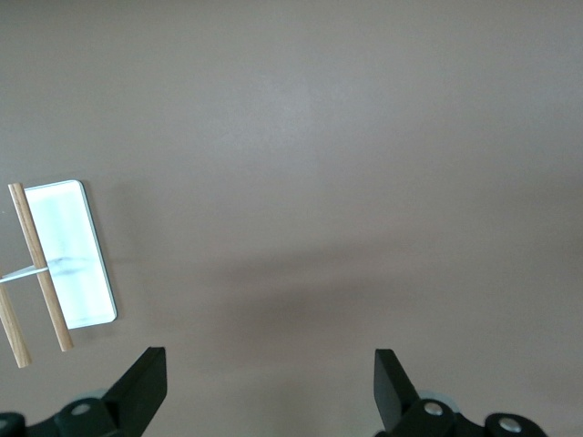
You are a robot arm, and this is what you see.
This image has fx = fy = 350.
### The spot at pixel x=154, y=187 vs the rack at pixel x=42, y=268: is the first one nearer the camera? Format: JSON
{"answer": false}

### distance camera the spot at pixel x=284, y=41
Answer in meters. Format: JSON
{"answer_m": 0.521}

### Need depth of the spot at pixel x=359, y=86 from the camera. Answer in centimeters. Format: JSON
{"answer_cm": 53.0}

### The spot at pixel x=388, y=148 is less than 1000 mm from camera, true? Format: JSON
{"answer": true}

